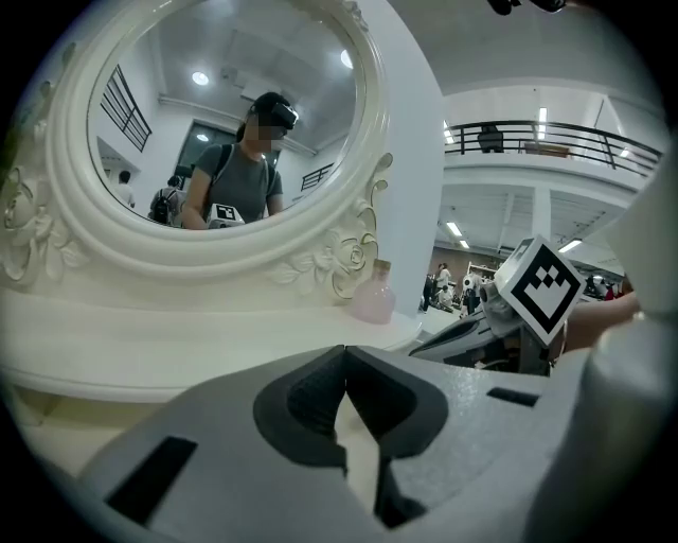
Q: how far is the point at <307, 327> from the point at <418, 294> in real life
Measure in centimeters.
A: 60.9 cm
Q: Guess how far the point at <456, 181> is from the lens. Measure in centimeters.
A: 196.7 cm
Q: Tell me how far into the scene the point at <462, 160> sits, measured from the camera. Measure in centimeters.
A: 179.6 cm
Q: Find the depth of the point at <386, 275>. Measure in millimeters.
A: 266 mm
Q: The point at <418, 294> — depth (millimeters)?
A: 667 mm
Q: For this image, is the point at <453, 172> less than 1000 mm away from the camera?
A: no
